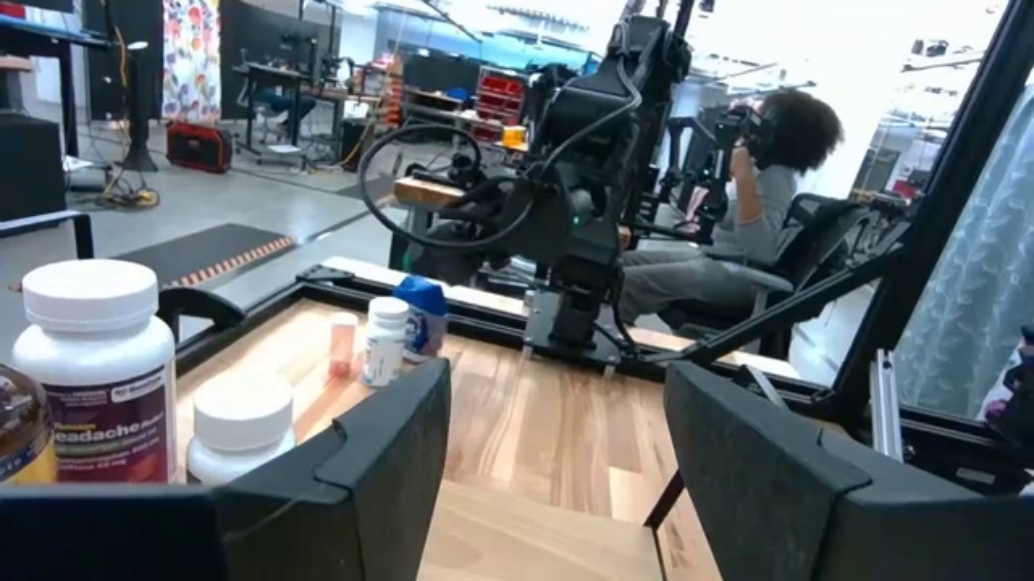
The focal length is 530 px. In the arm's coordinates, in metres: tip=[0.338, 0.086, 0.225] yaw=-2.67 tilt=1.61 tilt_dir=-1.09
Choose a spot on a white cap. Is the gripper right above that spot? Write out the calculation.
White cap: at (88, 296)
Spot straight below the gripper: below the image
Offset right in the image: about -0.202 m
Offset up in the image: about 0.129 m
Image right, in the arm's axes = (cos(yaw), sin(yaw)) = (cos(-2.67), sin(-2.67)) = (-0.891, -0.454)
Image up, in the arm's axes = (-sin(yaw), cos(yaw)) = (0.454, -0.891)
Move = offset right * image right + offset up * image up = -0.202 * (-0.891, -0.454) + 0.129 * (0.454, -0.891) = (0.239, -0.023) m
Target = tip + move = (0.338, 0.086) + (0.239, -0.023) = (0.577, 0.063) m
Distance to move = sqrt(0.239^2 + (-0.023)^2) = 0.240 m
Lined up (within 0.02 m)? 0.240 >= 0.02, so no
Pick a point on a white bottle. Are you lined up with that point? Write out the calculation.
White bottle: at (390, 309)
Spot straight below the gripper: below the image
Offset right in the image: about -0.115 m
Offset up in the image: about 0.393 m
Image right, in the arm's axes = (cos(yaw), sin(yaw)) = (cos(-2.67), sin(-2.67)) = (-0.891, -0.454)
Image up, in the arm's axes = (-sin(yaw), cos(yaw)) = (0.454, -0.891)
Move = offset right * image right + offset up * image up = -0.115 * (-0.891, -0.454) + 0.393 * (0.454, -0.891) = (0.281, -0.298) m
Target = tip + move = (0.338, 0.086) + (0.281, -0.298) = (0.619, -0.212) m
Distance to move = sqrt(0.281^2 + (-0.298)^2) = 0.410 m
Lined up (within 0.02 m)? 0.410 >= 0.02, so no
